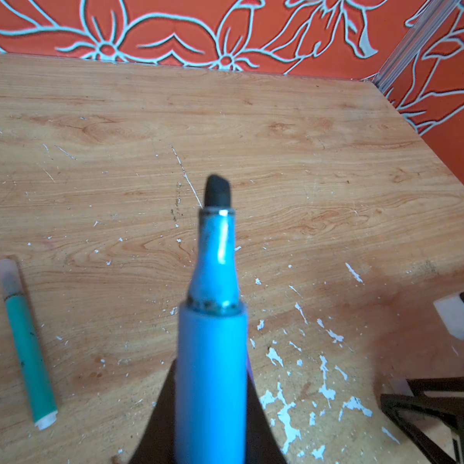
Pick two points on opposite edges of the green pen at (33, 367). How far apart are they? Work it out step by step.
Physical size ≈ 13.6 cm
Edge pixels: (6, 259), (48, 426)
Apparent size = √((48 − 6)² + (426 − 259)²) = 172 px
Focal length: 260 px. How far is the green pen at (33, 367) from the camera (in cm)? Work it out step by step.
Distance = focal length × physical size / apparent size = 260 × 13.6 / 172 = 20.6 cm
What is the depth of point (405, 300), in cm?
33.4
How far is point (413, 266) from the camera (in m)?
0.368
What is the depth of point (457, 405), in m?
0.201
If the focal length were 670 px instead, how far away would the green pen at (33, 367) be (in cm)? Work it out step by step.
Distance = focal length × physical size / apparent size = 670 × 13.6 / 172 = 53.0 cm
